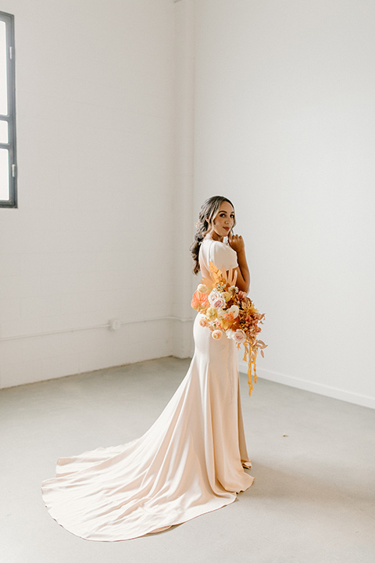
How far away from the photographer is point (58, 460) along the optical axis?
347cm

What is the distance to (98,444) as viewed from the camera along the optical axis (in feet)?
12.5

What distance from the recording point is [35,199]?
521cm

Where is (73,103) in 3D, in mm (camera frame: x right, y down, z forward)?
(-1198, -1860, 5418)

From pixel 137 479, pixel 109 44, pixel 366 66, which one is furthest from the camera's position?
pixel 109 44

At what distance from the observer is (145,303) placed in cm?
630

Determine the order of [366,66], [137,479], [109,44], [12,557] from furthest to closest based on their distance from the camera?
[109,44] → [366,66] → [137,479] → [12,557]

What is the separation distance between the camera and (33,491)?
123 inches

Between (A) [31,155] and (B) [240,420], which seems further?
(A) [31,155]

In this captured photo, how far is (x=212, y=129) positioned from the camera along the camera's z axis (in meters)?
6.05

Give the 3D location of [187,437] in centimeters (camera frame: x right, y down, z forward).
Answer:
(0, 93, 309)

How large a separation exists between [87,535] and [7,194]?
11.4ft

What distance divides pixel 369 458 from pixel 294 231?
7.92 ft

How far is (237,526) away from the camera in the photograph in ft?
9.07

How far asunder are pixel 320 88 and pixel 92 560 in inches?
174

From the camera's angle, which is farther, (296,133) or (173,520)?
(296,133)

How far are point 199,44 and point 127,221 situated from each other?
7.46 ft

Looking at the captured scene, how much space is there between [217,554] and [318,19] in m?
4.67

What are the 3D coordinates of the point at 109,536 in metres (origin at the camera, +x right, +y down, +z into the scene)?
(-0.40, 1.30, 2.63)

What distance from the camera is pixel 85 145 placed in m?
5.56

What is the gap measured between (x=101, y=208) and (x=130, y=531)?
149 inches

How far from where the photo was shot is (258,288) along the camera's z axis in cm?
566
